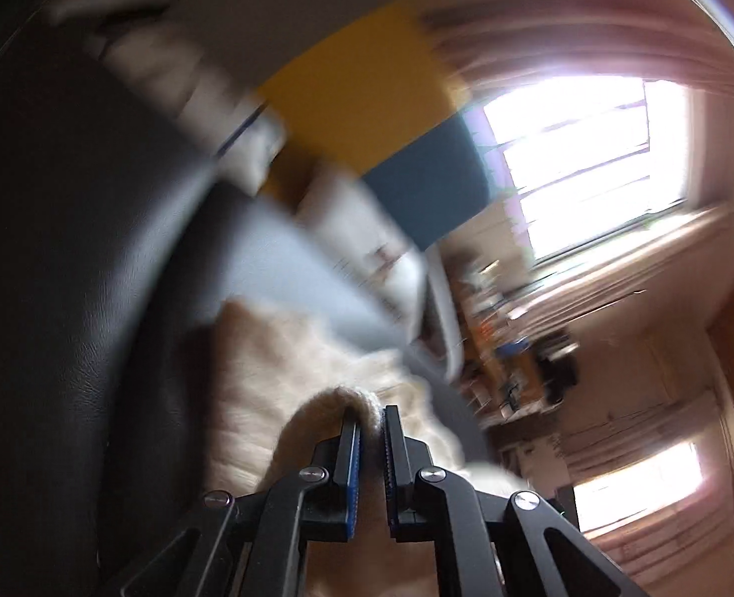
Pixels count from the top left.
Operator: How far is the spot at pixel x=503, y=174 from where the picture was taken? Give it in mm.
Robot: Looks like 1167 millimeters.
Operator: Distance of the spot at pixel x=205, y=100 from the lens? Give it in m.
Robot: The spot at pixel x=205, y=100 sits about 0.382 meters away.
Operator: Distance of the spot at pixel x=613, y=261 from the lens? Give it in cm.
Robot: Around 133.1 centimeters.
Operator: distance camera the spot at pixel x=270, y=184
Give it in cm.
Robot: Somewhere near 66.0 centimeters.
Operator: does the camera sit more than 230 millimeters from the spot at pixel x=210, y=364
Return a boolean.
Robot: false
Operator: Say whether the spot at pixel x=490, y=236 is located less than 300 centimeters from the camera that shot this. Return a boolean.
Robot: true
